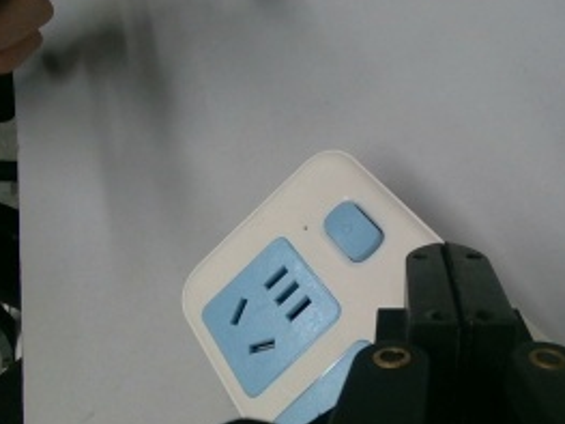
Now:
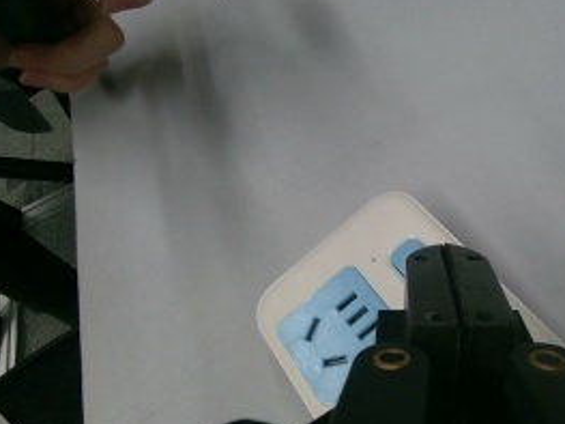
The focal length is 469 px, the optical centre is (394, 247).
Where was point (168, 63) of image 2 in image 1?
[111, 36]
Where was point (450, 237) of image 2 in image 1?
[394, 200]
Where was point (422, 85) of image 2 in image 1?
[373, 34]
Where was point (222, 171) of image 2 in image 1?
[165, 146]
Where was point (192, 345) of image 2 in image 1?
[133, 337]
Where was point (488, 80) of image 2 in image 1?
[446, 22]
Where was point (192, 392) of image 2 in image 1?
[133, 388]
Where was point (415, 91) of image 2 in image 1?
[366, 41]
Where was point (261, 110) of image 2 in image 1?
[205, 78]
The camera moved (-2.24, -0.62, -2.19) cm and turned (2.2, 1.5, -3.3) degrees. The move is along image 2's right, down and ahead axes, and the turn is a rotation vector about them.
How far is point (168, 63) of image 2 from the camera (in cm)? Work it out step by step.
In image 1: (111, 36)
Lens distortion: small
Without the rotation = (111, 36) rotated by (-2.2, -1.5, 3.3) degrees = (111, 38)
Shift in x = 111 − 168 = -57 px
Pixels from centre = 111 − 394 = -283 px
Depth = (focal length × move right − pixels from centre × move ahead) / shift = (469 × (-2.24) − (-283) × (-2.19)) / (-57) = (-1050.56 − 619.77) / (-57) = -1670.33 / (-57) = 29.3 cm
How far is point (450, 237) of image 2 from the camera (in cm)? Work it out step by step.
In image 1: (394, 200)
Lens distortion: small
Without the rotation = (394, 200) rotated by (-2.2, -1.5, 3.3) degrees = (384, 218)
Shift in x = 384 − 450 = -66 px
Pixels from centre = 384 − 394 = -10 px
Depth = (focal length × move right − pixels from centre × move ahead) / shift = (469 × (-2.24) − (-10) × (-2.19)) / (-66) = (-1050.56 − 21.9) / (-66) = -1072.46 / (-66) = 16.2 cm
